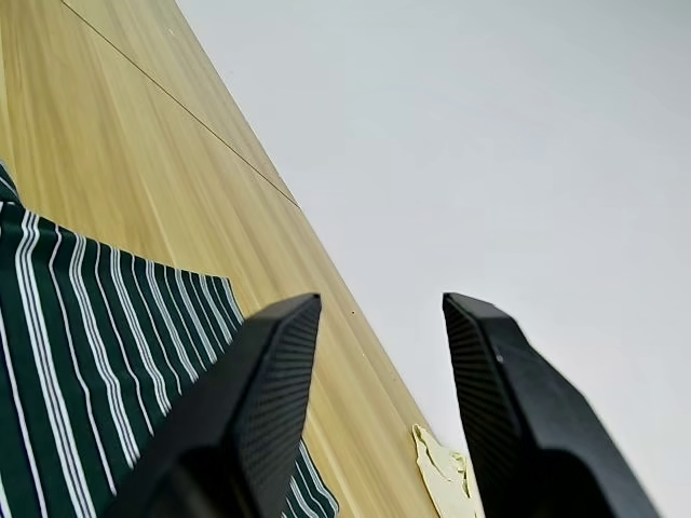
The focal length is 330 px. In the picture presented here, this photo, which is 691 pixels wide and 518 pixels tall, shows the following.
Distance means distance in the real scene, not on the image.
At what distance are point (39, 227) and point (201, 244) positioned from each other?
17.4 cm

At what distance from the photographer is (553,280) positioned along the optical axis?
2.089ft

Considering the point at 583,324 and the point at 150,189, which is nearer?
the point at 150,189

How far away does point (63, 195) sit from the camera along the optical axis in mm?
233

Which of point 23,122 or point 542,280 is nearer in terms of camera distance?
point 23,122

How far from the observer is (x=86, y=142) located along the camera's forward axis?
280 millimetres

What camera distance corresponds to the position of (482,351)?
6.7 cm

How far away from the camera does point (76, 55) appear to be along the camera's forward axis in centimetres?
32.5

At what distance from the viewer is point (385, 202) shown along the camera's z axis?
2.393 feet

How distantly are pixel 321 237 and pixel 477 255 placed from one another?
34.1cm

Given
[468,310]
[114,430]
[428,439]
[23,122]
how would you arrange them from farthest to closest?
[428,439], [23,122], [114,430], [468,310]

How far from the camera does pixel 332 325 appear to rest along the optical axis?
56.2 centimetres

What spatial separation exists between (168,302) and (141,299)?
0.024 metres

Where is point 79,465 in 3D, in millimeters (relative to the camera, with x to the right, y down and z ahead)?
(-119, 84, 144)

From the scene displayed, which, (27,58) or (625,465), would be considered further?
(27,58)

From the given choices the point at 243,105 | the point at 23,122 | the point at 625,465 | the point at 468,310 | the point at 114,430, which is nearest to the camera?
the point at 625,465

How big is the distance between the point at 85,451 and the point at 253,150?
65.5cm

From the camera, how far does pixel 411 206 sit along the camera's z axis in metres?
0.717

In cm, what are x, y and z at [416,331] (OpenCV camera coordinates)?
(15.0, 11.9, 70.4)

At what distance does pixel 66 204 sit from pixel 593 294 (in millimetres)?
766

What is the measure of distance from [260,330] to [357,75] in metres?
0.810

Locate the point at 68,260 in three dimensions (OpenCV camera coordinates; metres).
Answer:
(-0.161, -0.009, 0.190)

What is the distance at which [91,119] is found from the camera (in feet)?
0.983
